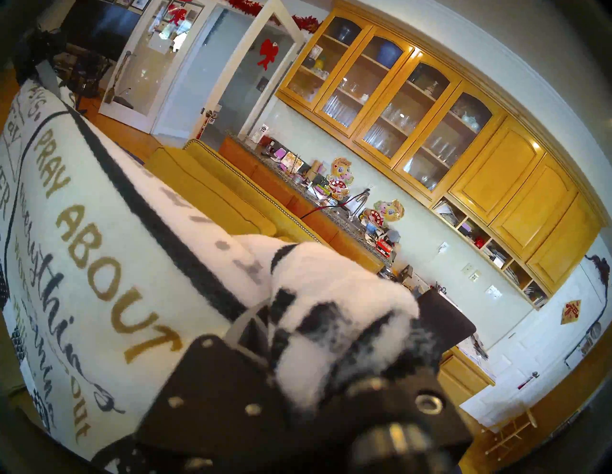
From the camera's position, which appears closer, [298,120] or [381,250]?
[381,250]

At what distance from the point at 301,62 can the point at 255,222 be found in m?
1.916

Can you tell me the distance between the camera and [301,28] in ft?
6.949

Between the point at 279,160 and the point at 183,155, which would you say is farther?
the point at 279,160

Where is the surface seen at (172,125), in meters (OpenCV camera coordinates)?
(-1.908, -1.608, 3.199)

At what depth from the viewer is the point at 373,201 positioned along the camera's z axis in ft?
7.379

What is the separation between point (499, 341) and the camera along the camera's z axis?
199.7 centimetres

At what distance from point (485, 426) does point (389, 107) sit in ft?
12.225

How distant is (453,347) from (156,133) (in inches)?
170.81

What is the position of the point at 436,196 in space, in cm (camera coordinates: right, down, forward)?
(107.8, -30.7, 178.1)

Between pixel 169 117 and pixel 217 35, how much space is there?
132.6cm

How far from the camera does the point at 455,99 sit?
5.203 feet

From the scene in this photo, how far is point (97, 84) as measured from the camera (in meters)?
2.798

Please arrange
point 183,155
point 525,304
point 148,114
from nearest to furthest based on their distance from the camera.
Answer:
point 183,155 → point 525,304 → point 148,114

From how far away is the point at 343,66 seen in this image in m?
1.854

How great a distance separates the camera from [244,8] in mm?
2265

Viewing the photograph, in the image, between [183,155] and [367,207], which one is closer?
[183,155]

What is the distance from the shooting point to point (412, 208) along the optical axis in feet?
6.986

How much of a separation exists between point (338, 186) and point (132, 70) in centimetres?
317.3

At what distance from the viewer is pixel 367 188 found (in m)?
2.241

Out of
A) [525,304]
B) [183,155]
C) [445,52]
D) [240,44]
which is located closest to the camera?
[183,155]

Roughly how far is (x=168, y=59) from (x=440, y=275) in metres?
4.180

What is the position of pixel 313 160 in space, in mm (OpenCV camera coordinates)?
(116, -764, 2376)
